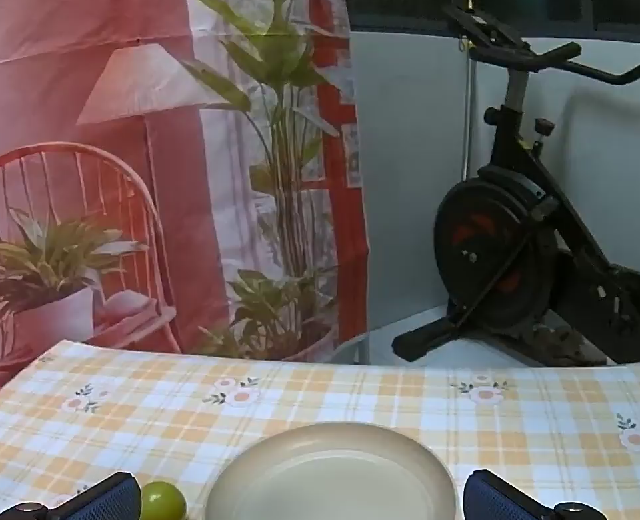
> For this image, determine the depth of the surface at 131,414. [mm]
Around 510 millimeters
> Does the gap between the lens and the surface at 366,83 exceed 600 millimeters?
Yes
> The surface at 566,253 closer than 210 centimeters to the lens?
Yes
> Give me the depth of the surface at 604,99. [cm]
Around 123.4 centimeters
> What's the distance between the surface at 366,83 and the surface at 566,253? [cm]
Around 74.8 centimeters
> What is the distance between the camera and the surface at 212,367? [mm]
Around 602 millimeters
